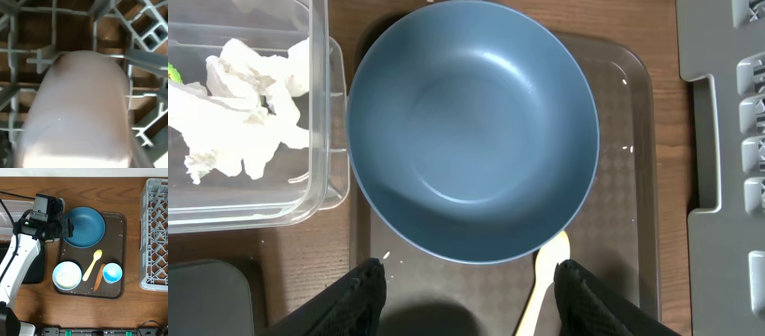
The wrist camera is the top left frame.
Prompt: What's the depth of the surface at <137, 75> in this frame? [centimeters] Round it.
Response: 20

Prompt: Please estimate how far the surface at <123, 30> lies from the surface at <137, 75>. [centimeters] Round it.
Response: 5

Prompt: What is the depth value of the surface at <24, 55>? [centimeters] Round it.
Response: 18

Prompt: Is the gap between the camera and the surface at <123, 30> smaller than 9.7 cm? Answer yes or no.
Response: No

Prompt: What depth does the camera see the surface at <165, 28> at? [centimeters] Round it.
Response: 17

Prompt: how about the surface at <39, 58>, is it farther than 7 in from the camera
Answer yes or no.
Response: No

